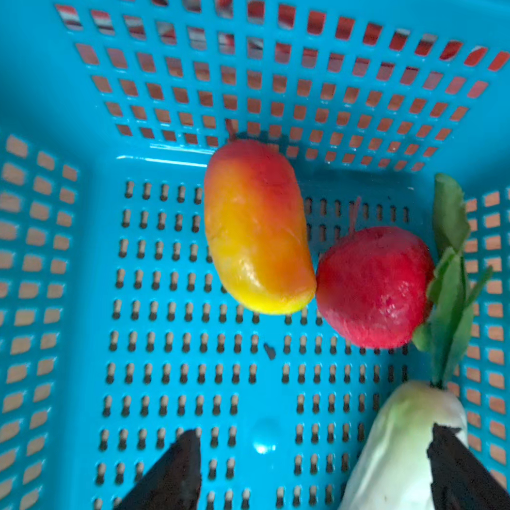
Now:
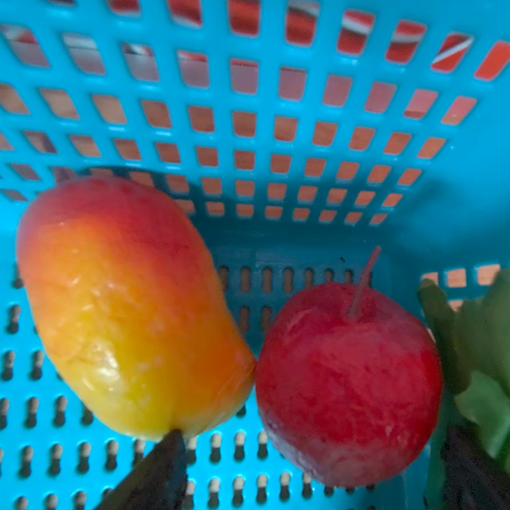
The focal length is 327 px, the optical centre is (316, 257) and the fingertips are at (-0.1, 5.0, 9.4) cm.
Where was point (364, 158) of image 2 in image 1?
[417, 119]
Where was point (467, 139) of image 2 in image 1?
[479, 109]
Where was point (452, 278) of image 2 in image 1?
[469, 206]
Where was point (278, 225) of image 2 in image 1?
[349, 167]
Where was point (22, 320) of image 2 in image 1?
[183, 223]
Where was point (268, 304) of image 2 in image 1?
[338, 224]
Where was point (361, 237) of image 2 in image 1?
[402, 180]
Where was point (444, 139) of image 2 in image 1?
[466, 108]
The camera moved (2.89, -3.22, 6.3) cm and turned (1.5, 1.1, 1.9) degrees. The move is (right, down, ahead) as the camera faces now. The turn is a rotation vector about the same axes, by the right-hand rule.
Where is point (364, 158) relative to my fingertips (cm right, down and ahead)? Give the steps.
In image 1: (417, 119)
Lens distortion: small
Corrected for the turn = (417, 119) rotated by (-1.5, -1.1, -1.9) degrees = (405, 127)
Shift in x = 405 - 364 = 41 px
Pixels from centre = 405 - 316 = 89 px
Depth = (focal length * move right - pixels from centre * move ahead) / shift = (327 * 2.89 - 89 * 6.3) / 41 = (945.03 - 560.7) / 41 = 384.33 / 41 = 9.4 cm
Right of the camera = (x - centre x) * depth / focal length = (364 - 316) * 9.4 / 327 = 1.4 cm
Down from the camera = (y - centre y) * depth / focal length = (158 - 257) * 9.4 / 327 = -2.8 cm
Offset = (right, down, depth) - fingertips = (1.4, -2.8, 9.4) - (-0.1, 5.0, 9.4) = (1.5, -7.8, 0.0) cm
Would the fingertips close on that exact spot? no
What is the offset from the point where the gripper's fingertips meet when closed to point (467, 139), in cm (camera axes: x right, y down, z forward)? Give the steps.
In image 1: (479, 109)
Lens distortion: small, but non-square pixels can throw off triangulation
Depth by eye ≈ 8.8 cm
Right of the camera ≈ 4.1 cm
Down from the camera ≈ -3.0 cm
Offset = (right, down, depth) - fingertips = (4.1, -3.0, 8.8) - (-0.1, 5.0, 9.4) = (4.2, -8.0, -0.6) cm
Would the fingertips close on that exact spot? no
